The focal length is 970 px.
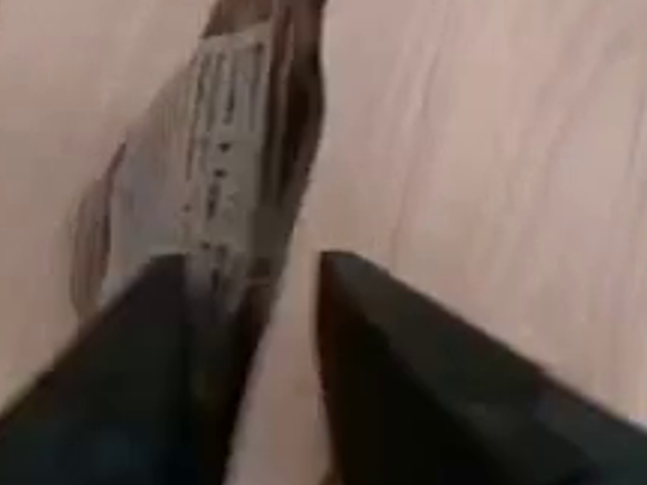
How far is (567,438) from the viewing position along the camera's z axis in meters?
0.071

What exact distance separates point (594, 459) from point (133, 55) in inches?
5.78

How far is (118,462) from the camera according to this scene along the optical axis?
63 millimetres

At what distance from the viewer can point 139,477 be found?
65 mm

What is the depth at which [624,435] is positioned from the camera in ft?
0.236

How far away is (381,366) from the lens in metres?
0.087

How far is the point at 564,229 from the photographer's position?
0.191 metres

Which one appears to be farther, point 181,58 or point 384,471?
point 181,58

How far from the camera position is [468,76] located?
192mm

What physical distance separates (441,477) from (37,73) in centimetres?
14.5

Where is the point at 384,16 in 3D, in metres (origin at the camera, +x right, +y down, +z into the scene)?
(0.011, -0.044, 0.192)

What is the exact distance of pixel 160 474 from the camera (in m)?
0.070

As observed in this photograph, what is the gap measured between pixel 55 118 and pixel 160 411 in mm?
135

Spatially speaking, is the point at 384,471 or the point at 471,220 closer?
the point at 384,471

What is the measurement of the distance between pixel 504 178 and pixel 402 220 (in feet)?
0.067

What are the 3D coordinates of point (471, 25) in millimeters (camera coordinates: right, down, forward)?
(28, -42, 192)

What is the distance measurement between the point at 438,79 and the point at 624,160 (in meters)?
0.036

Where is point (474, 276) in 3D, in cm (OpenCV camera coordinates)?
(2.7, 0.6, 19.2)

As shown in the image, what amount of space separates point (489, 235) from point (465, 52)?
0.035m

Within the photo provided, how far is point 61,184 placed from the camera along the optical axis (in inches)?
7.66
